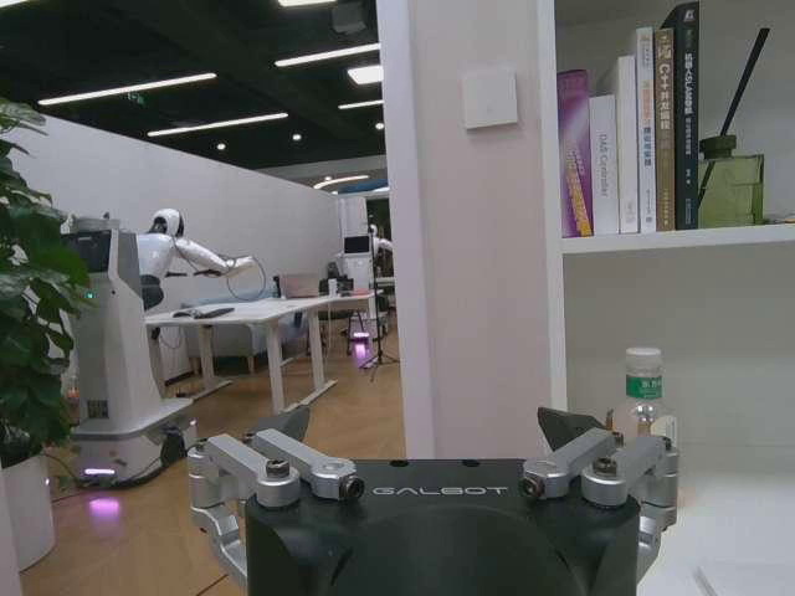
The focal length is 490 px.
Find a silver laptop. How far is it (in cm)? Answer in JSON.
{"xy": [302, 284], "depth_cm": 456.0}
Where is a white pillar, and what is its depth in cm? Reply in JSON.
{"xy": [476, 235], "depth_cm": 83.0}
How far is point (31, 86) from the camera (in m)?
6.31
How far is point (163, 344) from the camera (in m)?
4.04
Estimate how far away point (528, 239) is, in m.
0.81
